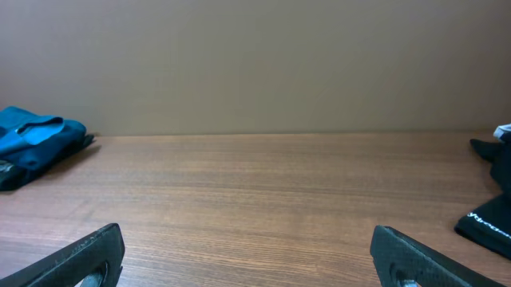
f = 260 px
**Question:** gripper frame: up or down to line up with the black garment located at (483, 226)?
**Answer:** down

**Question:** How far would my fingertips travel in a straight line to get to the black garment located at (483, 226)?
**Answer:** roughly 35.2 cm

